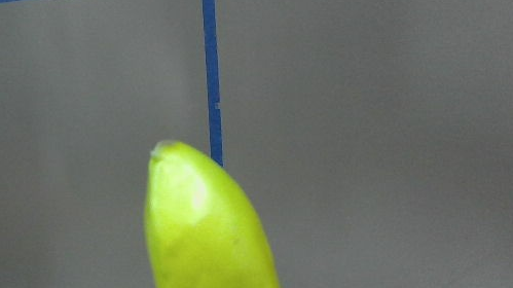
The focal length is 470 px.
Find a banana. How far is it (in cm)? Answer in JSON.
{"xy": [218, 287], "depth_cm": 14.1}
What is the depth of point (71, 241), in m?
0.439
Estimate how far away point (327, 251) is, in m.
0.351
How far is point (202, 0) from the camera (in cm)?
36.8
